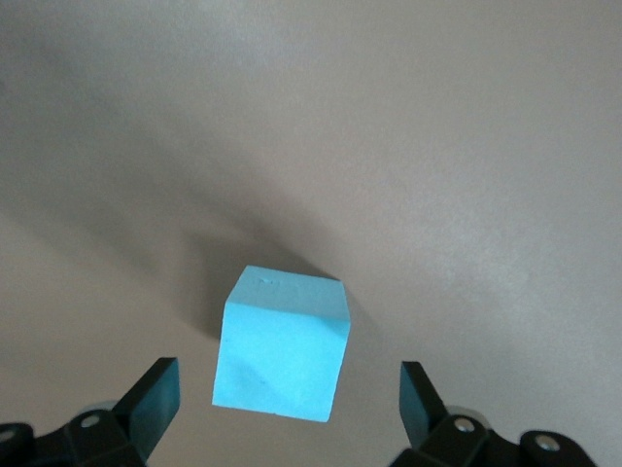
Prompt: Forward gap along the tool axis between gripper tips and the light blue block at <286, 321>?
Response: 0.016 meters more.

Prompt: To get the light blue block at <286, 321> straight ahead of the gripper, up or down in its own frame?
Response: You'd move up.

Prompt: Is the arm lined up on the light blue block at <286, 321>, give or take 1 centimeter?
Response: Nope

